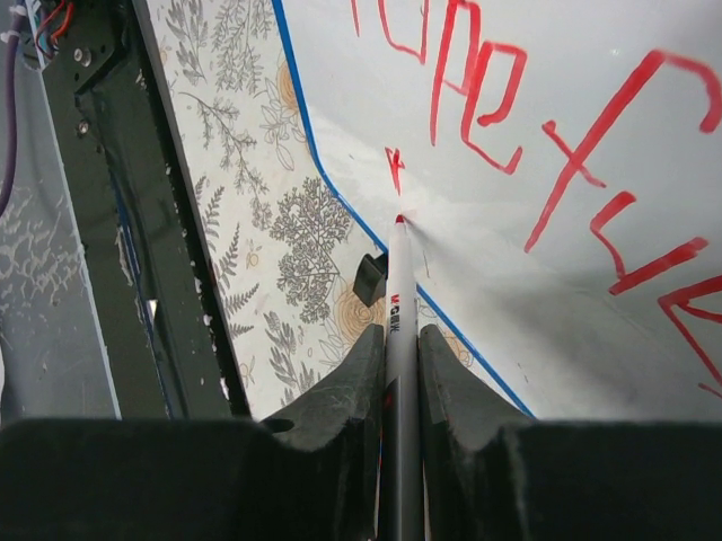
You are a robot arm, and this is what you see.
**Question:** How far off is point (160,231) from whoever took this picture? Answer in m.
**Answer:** About 0.373 meters.

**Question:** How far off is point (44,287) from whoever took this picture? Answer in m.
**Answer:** About 0.462 meters.

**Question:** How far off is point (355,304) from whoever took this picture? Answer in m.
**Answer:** About 0.278 meters.

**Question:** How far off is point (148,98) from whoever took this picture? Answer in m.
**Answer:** About 0.378 meters.

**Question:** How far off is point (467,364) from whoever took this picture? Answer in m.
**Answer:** About 0.243 meters.

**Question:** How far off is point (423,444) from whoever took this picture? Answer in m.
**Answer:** About 0.105 meters.

